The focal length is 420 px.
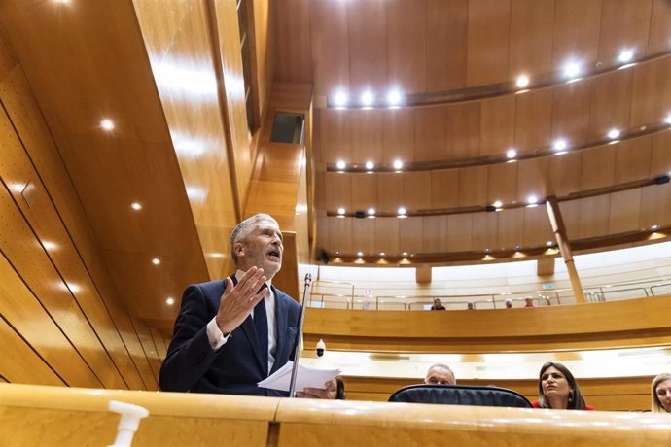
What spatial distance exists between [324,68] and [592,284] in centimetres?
935

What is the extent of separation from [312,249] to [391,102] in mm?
4320

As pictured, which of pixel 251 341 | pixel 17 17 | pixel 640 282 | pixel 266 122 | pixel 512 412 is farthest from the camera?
pixel 640 282

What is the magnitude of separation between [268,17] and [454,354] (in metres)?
7.04

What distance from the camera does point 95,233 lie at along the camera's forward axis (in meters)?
3.58

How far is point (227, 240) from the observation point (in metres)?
4.69

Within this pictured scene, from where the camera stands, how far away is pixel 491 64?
322 inches

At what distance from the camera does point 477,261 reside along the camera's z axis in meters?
12.0

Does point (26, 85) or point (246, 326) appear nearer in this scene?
point (246, 326)

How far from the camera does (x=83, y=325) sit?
3439mm

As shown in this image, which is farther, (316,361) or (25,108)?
(316,361)

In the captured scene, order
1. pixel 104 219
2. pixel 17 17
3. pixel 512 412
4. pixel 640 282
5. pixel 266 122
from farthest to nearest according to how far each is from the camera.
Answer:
pixel 640 282 > pixel 266 122 > pixel 104 219 > pixel 17 17 > pixel 512 412

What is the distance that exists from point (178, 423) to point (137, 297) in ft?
12.6

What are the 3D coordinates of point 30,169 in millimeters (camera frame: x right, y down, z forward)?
(-1974, -349, 2697)

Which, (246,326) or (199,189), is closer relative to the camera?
(246,326)

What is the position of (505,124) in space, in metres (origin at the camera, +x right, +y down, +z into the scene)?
(3.73, -2.17, 9.16)

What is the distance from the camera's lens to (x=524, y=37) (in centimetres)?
784

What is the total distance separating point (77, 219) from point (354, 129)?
22.7ft

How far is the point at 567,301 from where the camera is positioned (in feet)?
34.5

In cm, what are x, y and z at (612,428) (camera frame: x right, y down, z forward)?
(50, 37, 75)

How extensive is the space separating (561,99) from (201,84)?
25.6 feet

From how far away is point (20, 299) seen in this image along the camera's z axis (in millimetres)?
2643

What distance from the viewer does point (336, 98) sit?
28.9 feet
